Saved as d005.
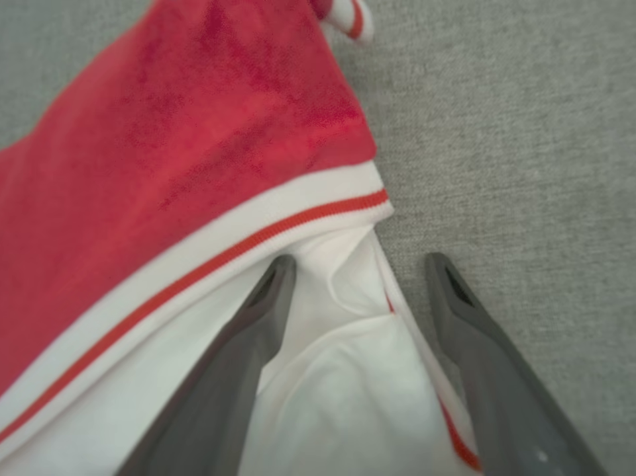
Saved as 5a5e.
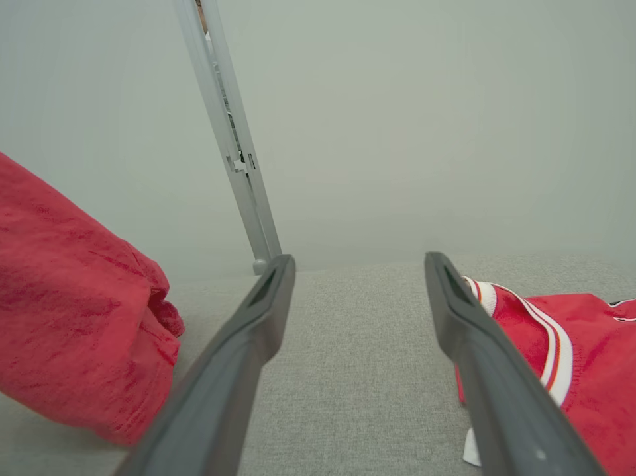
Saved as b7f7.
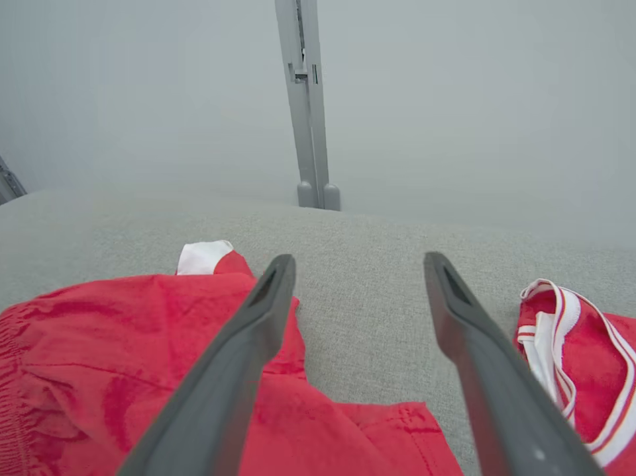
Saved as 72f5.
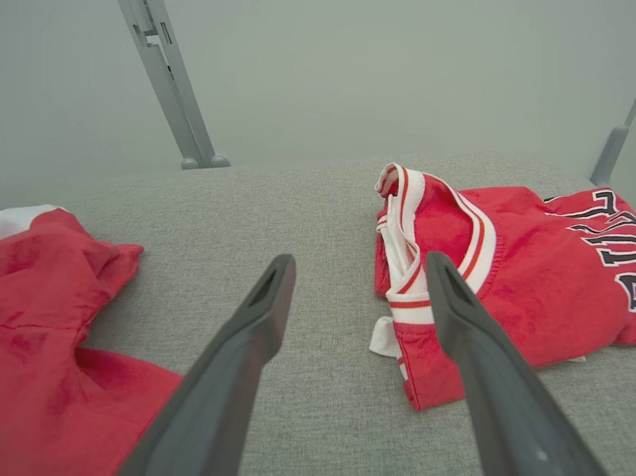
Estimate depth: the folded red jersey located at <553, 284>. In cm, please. 18.9
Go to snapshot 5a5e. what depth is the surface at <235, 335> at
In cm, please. 7.9
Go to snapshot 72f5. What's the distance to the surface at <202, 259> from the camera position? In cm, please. 28.2
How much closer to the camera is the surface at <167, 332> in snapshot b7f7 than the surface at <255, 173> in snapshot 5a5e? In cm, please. 50.1
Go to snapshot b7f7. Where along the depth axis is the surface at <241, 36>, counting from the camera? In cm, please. 66.5
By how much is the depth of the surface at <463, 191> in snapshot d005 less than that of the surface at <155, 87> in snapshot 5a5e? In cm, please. 63.1
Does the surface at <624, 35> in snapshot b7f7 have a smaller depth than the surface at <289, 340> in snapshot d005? no
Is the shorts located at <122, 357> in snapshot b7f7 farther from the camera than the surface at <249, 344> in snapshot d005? yes
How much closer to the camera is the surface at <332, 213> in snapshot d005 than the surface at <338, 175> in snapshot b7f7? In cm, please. 69.5
